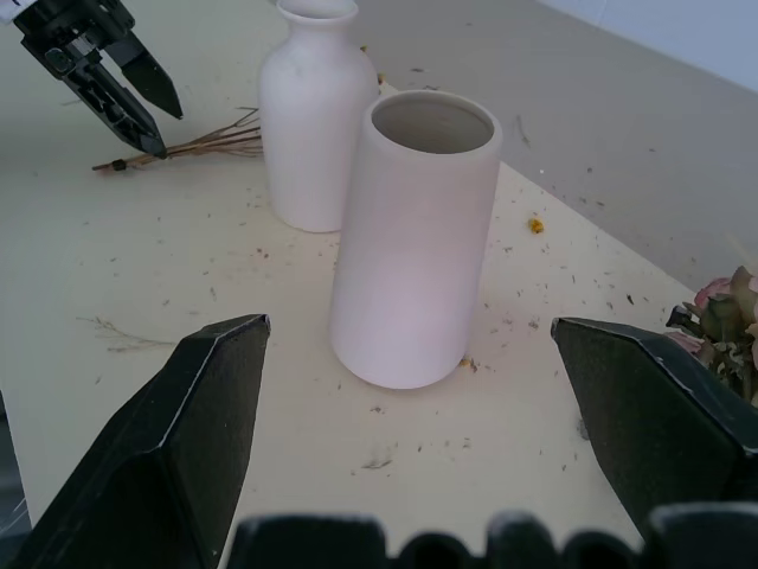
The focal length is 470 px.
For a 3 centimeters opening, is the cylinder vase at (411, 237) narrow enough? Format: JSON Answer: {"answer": false}
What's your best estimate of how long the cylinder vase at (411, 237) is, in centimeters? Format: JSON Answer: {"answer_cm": 15.3}
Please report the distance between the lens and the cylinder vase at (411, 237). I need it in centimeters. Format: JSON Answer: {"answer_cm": 19.9}
